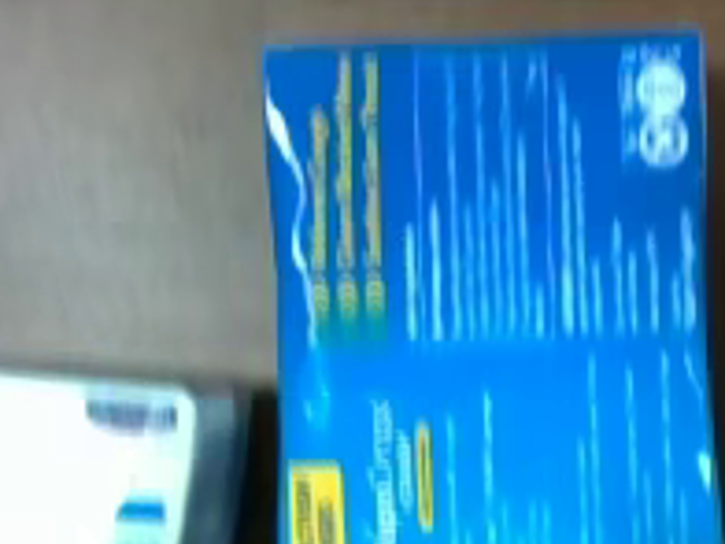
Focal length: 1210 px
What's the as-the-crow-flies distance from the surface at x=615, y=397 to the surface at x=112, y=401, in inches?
3.4
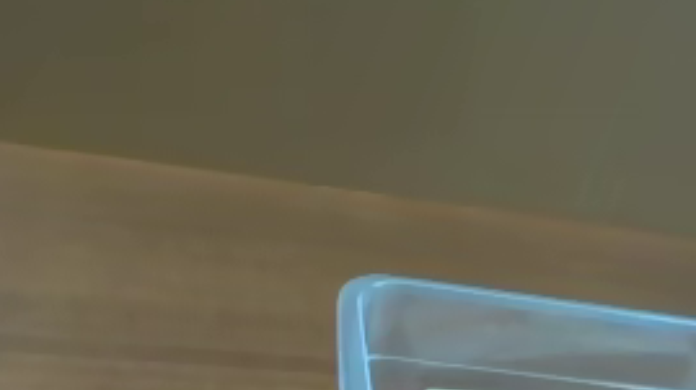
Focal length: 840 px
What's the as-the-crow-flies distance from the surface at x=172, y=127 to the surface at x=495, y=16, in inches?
9.2
